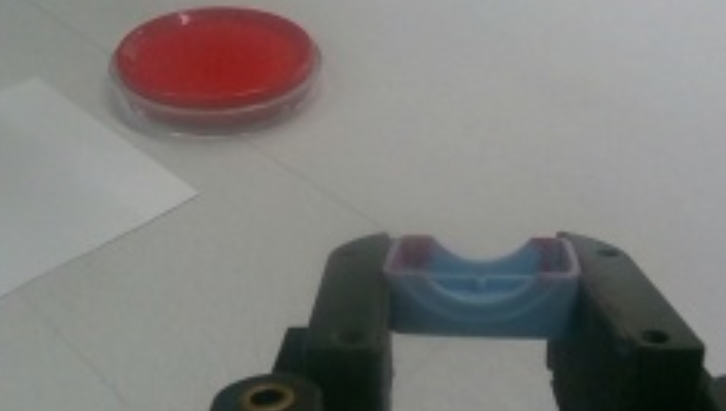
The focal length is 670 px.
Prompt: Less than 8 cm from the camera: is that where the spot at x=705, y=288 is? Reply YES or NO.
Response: NO

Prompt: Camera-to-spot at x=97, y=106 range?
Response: 26.6 cm.

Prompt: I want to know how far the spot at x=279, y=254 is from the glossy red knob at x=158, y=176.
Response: I don't see the glossy red knob anywhere in the frame.

